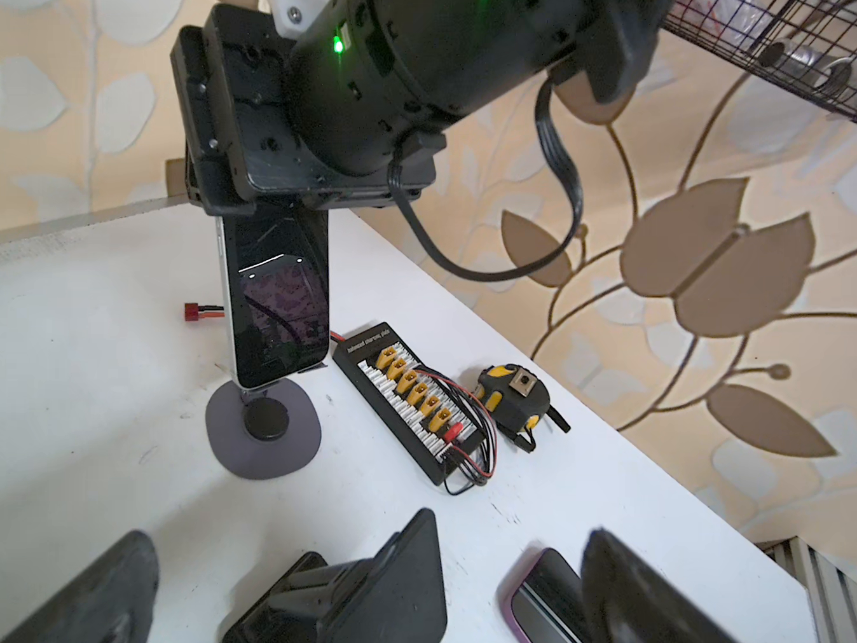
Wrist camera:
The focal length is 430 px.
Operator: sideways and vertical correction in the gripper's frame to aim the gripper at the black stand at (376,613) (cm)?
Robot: 0.3 right, 7.4 down
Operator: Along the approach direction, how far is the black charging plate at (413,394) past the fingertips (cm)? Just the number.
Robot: 23.7
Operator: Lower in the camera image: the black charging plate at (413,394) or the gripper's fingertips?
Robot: the gripper's fingertips
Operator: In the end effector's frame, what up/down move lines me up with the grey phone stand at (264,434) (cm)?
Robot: 12.4 down
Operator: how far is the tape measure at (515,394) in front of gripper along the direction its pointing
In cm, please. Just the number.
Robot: 26.0
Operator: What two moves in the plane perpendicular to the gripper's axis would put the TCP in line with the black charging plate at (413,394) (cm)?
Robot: 4.0 right, 13.6 down
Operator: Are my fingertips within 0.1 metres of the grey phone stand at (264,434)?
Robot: no
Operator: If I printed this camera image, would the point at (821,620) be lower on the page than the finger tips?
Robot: yes
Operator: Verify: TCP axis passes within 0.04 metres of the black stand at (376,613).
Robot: no
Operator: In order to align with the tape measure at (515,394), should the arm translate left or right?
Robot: right
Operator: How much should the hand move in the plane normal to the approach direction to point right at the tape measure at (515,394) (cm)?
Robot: 13.8 right, 15.4 down
